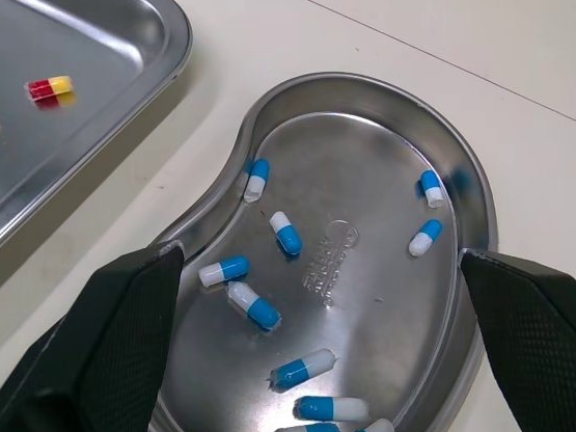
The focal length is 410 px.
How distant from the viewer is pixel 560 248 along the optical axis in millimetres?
192

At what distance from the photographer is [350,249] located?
17.7 centimetres

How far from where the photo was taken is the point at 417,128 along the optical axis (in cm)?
20.3

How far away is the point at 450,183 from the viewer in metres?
0.194

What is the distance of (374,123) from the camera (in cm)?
20.8

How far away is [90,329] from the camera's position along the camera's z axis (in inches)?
2.40

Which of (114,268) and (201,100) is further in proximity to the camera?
(201,100)

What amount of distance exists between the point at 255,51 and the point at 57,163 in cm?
12.9

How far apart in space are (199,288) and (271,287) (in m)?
0.028

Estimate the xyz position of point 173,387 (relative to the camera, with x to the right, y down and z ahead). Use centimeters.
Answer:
(-3.8, 5.7, 13.2)

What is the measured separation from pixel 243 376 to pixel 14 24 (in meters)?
0.218

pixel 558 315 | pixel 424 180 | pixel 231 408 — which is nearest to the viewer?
pixel 558 315

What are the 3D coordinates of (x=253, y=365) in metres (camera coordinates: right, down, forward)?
(-0.012, 0.053, 0.142)

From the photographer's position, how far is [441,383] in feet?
0.458

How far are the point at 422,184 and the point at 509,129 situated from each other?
0.267 ft

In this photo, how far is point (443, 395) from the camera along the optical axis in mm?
134

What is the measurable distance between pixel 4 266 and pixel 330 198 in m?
0.133

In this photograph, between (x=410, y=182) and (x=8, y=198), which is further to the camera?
(x=410, y=182)

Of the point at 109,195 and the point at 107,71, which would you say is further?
the point at 107,71

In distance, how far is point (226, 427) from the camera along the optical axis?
12.8cm

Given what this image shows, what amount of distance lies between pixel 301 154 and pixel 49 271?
0.383 ft

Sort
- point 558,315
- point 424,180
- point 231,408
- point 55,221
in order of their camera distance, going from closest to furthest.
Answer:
point 558,315 < point 231,408 < point 55,221 < point 424,180

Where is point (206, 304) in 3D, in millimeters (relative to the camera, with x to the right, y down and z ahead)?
(-31, 33, 149)
